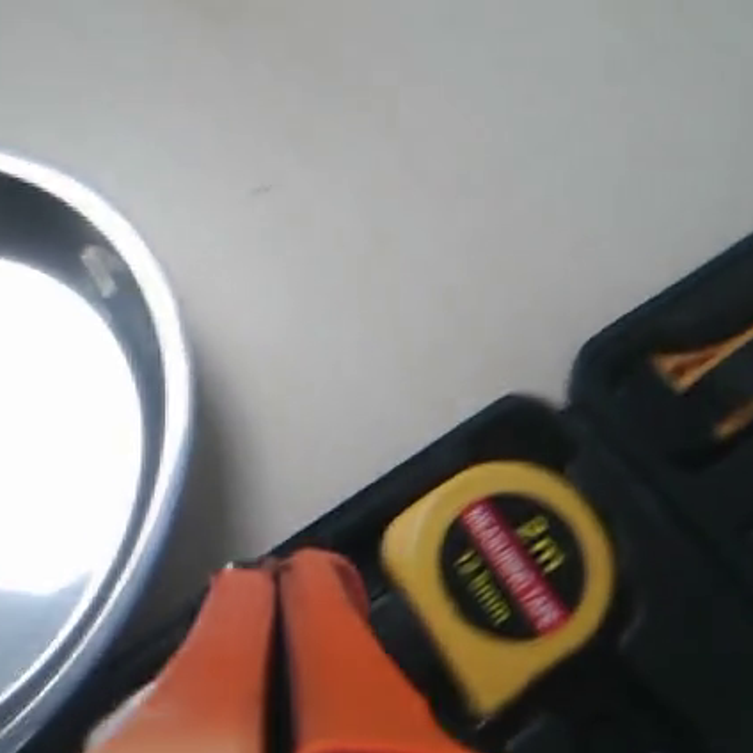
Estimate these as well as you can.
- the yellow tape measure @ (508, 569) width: 5.8 cm
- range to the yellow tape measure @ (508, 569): 24.7 cm
